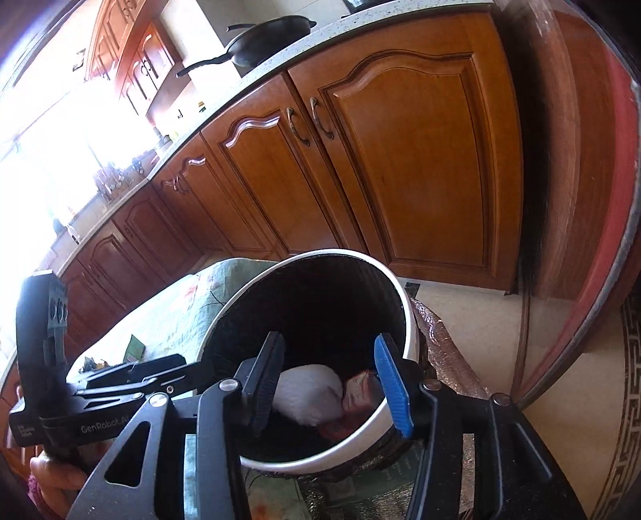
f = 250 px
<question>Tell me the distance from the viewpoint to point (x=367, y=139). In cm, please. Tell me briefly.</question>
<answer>About 48.4 centimeters.</answer>
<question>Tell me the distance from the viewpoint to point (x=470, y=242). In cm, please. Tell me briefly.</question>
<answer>About 54.0 centimeters.</answer>
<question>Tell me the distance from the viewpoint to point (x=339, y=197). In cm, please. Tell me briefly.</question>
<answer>About 65.6 centimeters.</answer>
